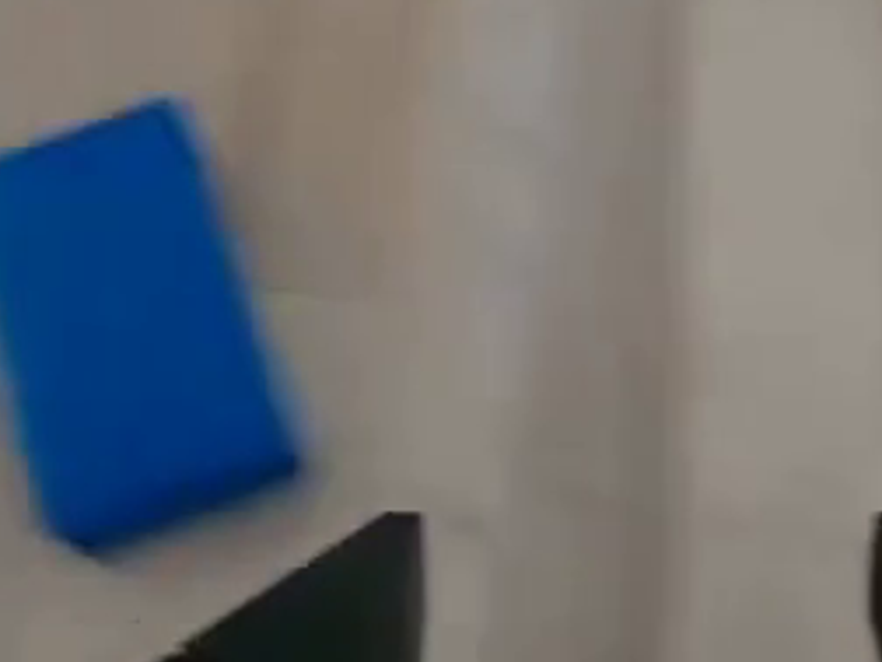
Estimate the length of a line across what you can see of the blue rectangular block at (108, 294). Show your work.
Real span ≈ 6.0 cm
Edges: (55, 135), (185, 524)
Span in pixels = sqrt((185 - 55)^2 + (524 - 135)^2) = 410 px
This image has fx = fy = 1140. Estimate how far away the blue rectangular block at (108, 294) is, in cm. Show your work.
Distance from the camera = focal length * real span / span in pixels = 1140 * 6.0 / 410 = 16.7 cm
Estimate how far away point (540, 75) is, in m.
0.193
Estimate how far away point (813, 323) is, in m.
0.173
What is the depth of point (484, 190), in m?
0.184
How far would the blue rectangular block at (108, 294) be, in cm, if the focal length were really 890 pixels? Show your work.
Distance from the camera = focal length * real span / span in pixels = 890 * 6.0 / 410 = 13.0 cm
